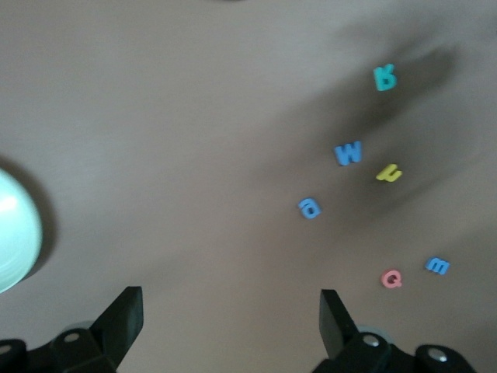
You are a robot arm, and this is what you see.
> Teleop here, how wide is the small blue letter near 385,79 so I can set the jaws (centimeters)? No need to be exact. Digits only.
3
> So how far is the small blue letter near 385,79 from the blue plate near 21,231 (centimeters)? No need to be exact. Digits only.
57
> I want to know how far the small blue letter near 385,79 is from the camera. Answer in centimeters. No need to be exact. Digits only.
45
